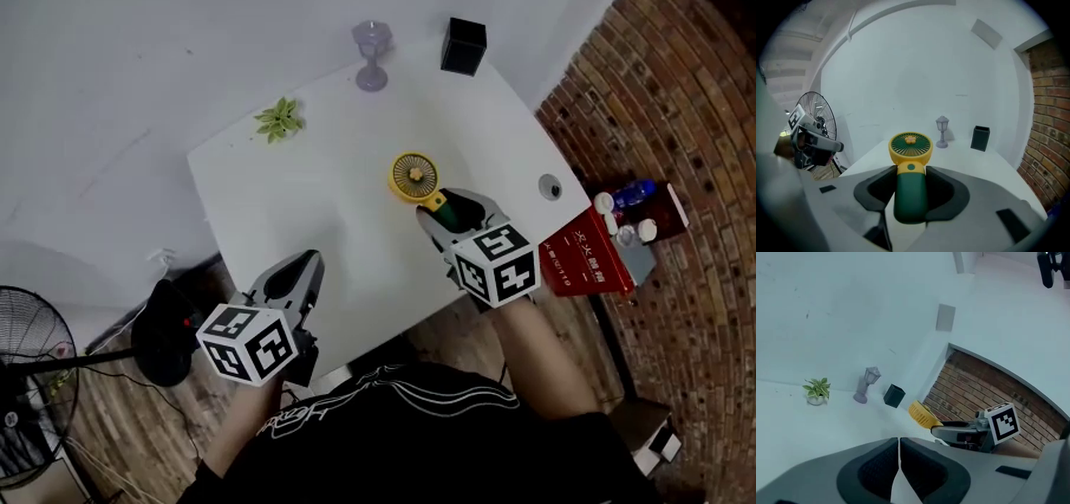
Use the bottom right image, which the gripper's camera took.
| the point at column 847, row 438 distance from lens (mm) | 247 |
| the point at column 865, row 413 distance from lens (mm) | 424 |
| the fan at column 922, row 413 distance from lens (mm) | 259 |
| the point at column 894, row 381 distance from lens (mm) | 806 |
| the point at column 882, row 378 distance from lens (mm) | 684 |
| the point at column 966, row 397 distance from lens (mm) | 943 |
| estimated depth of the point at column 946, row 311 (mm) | 812 |
